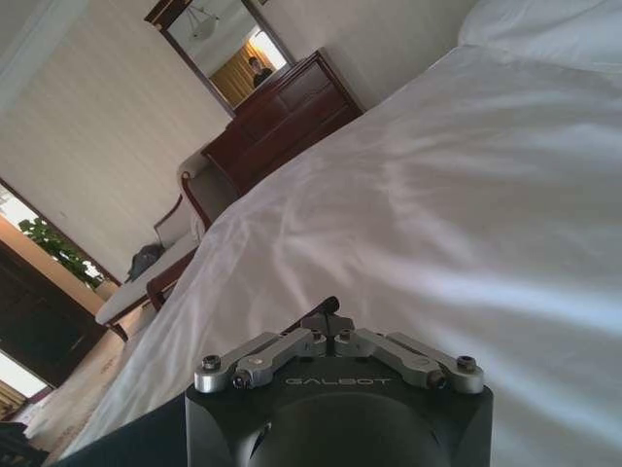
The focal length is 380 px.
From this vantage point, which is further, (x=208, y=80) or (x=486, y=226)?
(x=208, y=80)

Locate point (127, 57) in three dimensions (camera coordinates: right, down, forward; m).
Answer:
(-1.488, -1.488, 3.131)

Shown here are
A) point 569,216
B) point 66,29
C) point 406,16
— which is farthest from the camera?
point 66,29

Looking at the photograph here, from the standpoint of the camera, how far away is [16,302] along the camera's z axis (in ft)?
13.701

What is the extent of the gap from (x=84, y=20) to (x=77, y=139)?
3.382ft

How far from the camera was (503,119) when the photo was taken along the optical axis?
529mm

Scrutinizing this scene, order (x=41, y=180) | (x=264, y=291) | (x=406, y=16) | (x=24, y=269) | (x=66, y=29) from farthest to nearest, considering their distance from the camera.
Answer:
(x=24, y=269)
(x=41, y=180)
(x=66, y=29)
(x=406, y=16)
(x=264, y=291)

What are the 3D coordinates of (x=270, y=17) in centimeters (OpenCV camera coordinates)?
(-27.7, -167.4, 288.7)

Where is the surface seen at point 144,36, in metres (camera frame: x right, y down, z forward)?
(-1.311, -1.617, 3.038)

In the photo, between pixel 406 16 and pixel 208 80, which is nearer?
pixel 406 16

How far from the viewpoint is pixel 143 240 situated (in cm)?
399.6

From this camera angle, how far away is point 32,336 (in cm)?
415.1

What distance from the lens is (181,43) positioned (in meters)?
2.989

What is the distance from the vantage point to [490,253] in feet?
1.100

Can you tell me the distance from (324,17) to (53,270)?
426.8cm

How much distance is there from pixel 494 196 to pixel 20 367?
5006mm

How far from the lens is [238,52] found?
2982mm

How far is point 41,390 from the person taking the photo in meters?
4.161

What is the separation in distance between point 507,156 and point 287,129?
2497 mm

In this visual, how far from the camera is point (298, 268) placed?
0.616m

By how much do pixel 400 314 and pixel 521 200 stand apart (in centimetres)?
16.0

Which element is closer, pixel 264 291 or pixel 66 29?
pixel 264 291

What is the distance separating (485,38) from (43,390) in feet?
16.884
